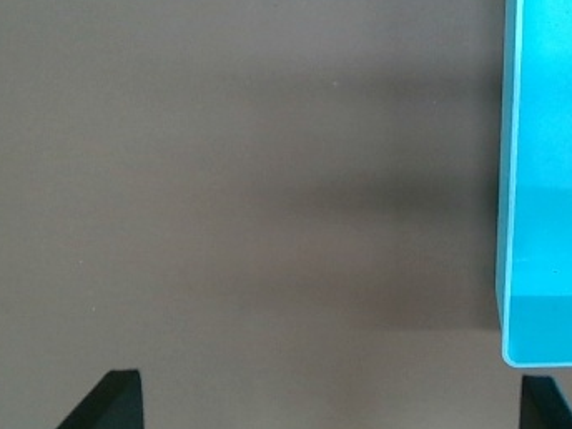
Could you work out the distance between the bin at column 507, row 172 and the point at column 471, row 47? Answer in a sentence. In the real scene, the bin at column 507, row 172 and the point at column 471, row 47 are separated by 4.7 in, point to point.
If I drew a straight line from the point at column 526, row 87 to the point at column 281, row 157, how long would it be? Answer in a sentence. In the real scene, the point at column 526, row 87 and the point at column 281, row 157 are separated by 8.9 in, point to point.
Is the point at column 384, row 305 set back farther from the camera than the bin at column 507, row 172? yep
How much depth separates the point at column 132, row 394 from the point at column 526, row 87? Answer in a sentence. The range offset of the point at column 526, row 87 beyond the point at column 132, row 394 is 14.6 in.
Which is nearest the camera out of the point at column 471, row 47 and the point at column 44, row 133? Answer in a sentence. For the point at column 471, row 47 versus the point at column 44, row 133, closer to the camera is the point at column 471, row 47.
